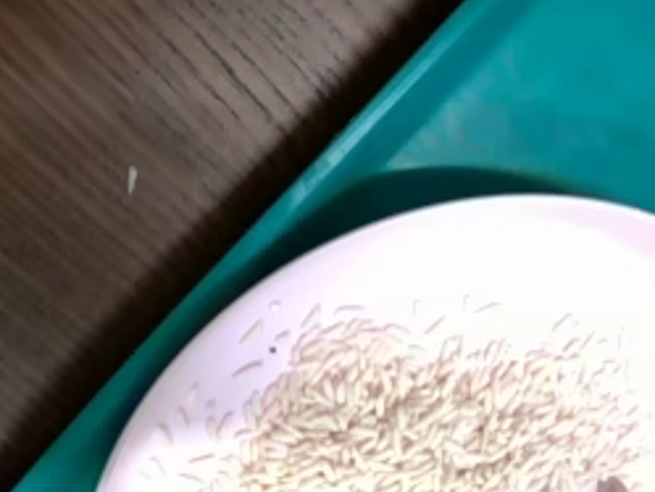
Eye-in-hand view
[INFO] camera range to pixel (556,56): 8 inches
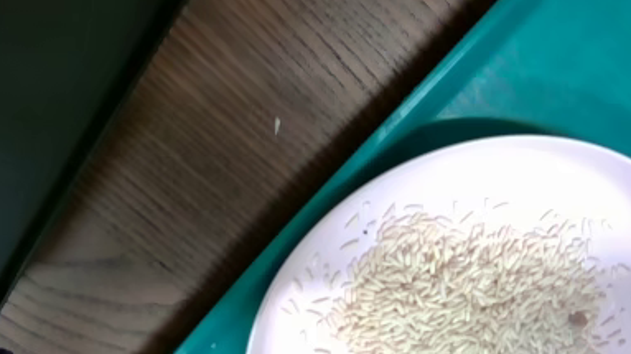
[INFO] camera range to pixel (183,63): 7 inches
